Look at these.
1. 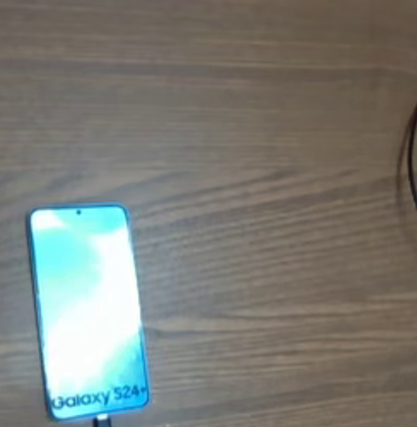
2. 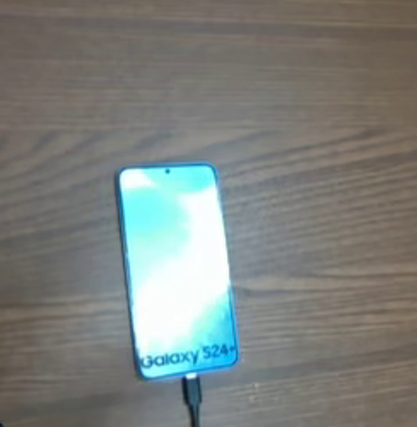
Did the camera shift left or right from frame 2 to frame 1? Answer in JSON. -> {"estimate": "right"}
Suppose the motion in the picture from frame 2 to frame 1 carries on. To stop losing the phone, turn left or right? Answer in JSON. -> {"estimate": "left"}
